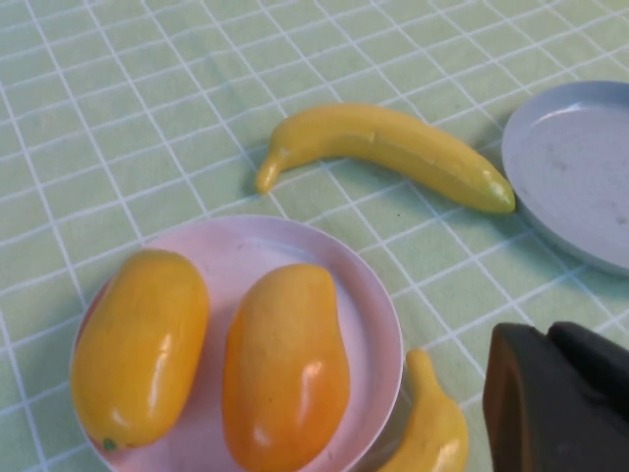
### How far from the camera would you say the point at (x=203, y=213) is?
16.5 in

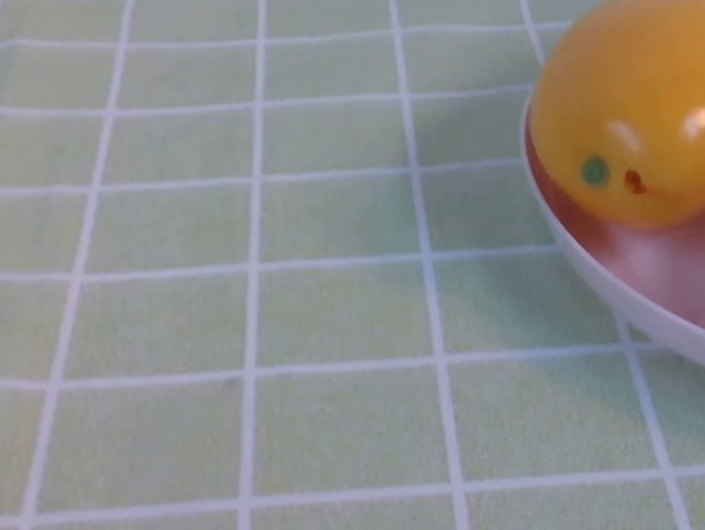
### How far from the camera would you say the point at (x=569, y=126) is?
10.8 in

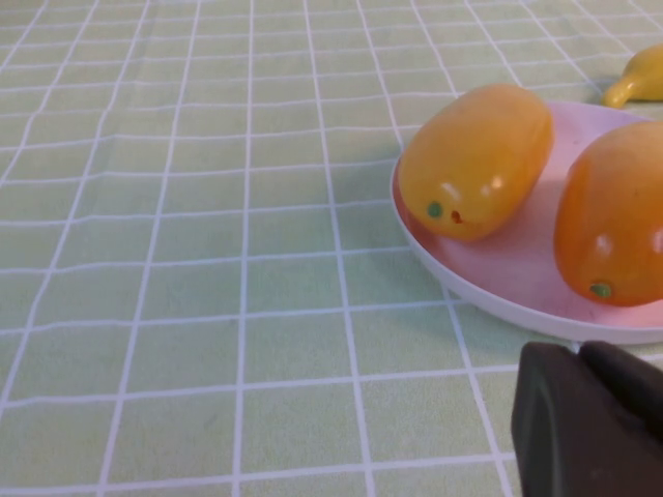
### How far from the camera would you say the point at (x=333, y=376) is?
10.2 in

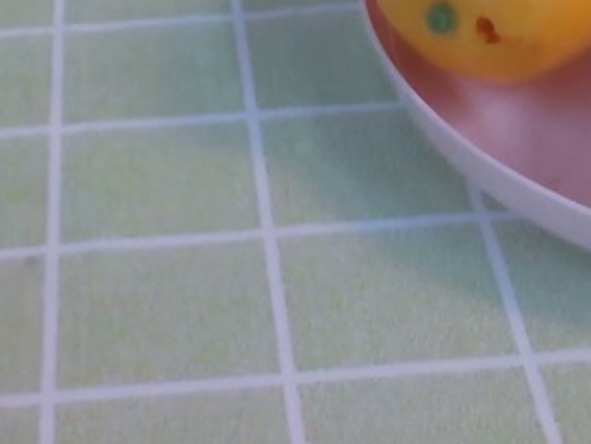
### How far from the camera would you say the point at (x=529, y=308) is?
10.8 in

